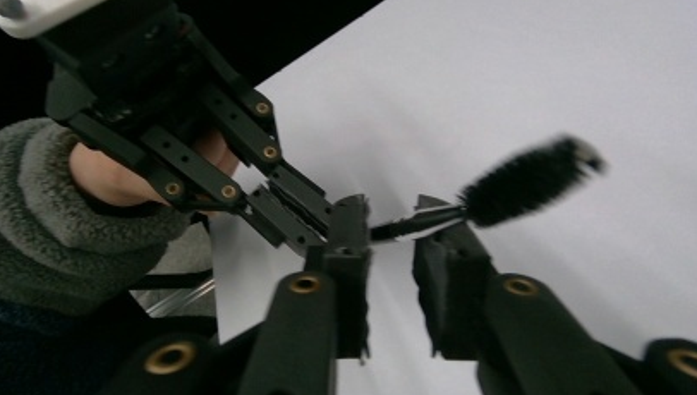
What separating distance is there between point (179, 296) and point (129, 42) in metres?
1.367

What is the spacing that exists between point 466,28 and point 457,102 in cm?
10.6

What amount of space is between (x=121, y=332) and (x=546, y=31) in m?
0.475

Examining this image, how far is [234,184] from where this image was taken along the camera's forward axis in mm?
156

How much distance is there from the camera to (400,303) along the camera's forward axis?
7.81 inches

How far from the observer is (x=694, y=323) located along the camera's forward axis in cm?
13.4

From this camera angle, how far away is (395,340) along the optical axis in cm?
18.7

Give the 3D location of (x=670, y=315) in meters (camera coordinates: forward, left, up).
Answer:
(0.139, -0.122, -0.045)

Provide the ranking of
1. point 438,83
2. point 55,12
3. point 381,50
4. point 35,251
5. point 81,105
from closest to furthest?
point 55,12 < point 81,105 < point 35,251 < point 438,83 < point 381,50

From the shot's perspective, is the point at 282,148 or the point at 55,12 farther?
the point at 282,148

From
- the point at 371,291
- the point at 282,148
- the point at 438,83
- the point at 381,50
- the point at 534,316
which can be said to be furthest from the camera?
the point at 381,50

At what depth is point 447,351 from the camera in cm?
7.9

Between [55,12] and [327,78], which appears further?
[327,78]

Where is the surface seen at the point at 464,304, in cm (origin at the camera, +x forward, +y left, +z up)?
(7.5, -2.4, -2.2)

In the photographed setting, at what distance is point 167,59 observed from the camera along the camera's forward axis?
0.169 meters

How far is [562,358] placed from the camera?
0.176 ft

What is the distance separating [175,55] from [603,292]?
0.214m

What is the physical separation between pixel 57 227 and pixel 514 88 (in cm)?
31.6

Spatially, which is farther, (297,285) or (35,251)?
(35,251)

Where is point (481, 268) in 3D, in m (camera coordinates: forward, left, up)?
(0.074, -0.027, -0.014)

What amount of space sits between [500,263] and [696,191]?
8.8 centimetres

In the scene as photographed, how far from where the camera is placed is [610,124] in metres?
0.203

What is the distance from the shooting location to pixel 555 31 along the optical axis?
0.900 ft
